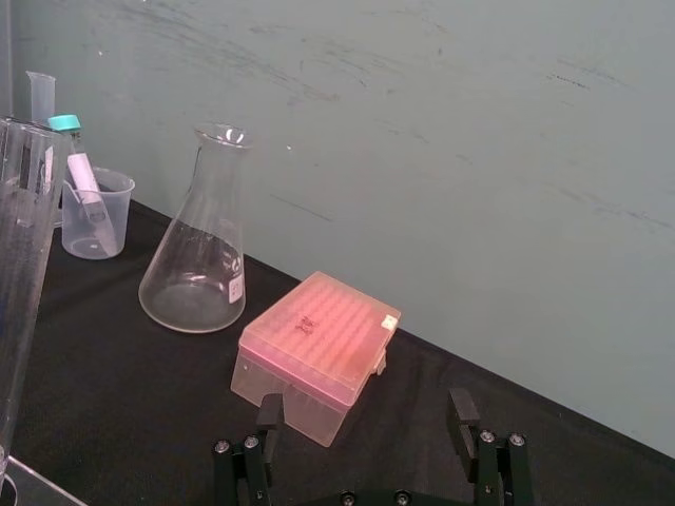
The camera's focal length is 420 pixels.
(1) what's the real distance point 362,364 to point 297,208
[cm] Round it.
Solution: 47 centimeters
(2) So how far away from us is point 553,279 in this picture in cm? Round it.
Solution: 61 centimeters
(3) Depth of point 362,364 from the viewer in cm? Round it.
Solution: 28 centimeters
(4) Nearer to camera: point 52,451, or point 421,72?
Solution: Point 52,451
(5) Quick one: depth of point 57,244 in cm? Round it.
Solution: 37 centimeters
(6) Please tell me the depth of point 325,71 as seen from the camera. [cm] Round it.
Solution: 62 centimeters
(7) What's the as-the-crow-flies distance from point 421,72 to point 57,244 in cm? Round it.
Solution: 49 centimeters
